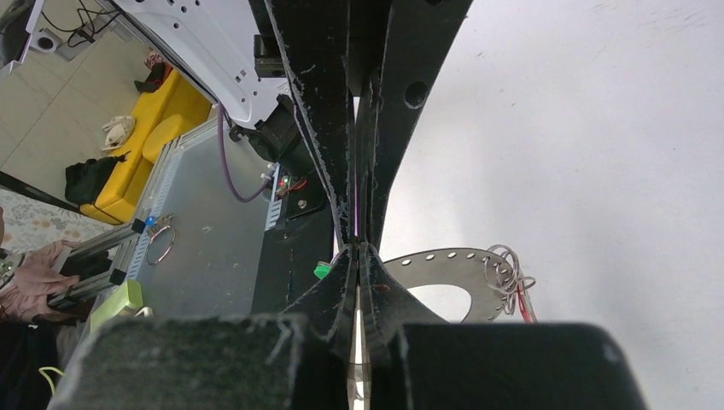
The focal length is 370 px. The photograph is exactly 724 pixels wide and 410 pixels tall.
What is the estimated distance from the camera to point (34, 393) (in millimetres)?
753

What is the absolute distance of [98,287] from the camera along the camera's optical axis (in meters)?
0.758

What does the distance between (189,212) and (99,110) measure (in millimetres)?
2606

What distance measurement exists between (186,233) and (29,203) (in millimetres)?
2077

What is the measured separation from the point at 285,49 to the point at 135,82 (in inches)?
141.34

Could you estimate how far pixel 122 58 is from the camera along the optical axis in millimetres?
2973

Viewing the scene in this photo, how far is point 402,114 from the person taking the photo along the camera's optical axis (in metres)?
0.125

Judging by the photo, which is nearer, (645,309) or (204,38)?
(645,309)

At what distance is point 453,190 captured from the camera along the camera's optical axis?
1.507 ft

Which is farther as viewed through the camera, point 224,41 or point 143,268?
point 143,268

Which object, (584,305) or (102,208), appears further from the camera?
(102,208)

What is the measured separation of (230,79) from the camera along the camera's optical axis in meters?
0.484

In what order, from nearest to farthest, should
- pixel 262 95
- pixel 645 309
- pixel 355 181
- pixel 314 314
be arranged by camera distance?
pixel 314 314 → pixel 355 181 → pixel 645 309 → pixel 262 95

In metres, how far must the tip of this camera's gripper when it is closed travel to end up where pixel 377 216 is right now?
0.016

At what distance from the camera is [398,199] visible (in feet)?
1.627

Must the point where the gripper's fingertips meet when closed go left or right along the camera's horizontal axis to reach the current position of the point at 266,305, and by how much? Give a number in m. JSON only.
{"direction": "left", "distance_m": 0.132}

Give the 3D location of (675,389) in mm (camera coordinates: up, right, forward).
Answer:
(-132, 228, 267)

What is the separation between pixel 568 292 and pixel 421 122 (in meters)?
0.316

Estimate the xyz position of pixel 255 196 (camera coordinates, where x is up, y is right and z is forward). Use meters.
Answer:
(0.020, -0.188, 0.648)

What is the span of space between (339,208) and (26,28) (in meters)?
0.776

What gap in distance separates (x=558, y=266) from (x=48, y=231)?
269.4 centimetres

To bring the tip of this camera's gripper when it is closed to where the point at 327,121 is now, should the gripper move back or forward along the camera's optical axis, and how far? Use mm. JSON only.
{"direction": "back", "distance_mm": 26}

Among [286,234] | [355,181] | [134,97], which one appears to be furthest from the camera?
[134,97]

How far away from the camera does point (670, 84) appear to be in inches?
15.40

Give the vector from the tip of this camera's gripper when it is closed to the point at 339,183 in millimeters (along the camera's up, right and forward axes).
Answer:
(27, -7, -10)

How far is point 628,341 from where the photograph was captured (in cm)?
29.4

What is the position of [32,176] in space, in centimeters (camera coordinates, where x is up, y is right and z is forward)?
(19.4, -200.5, 221.8)
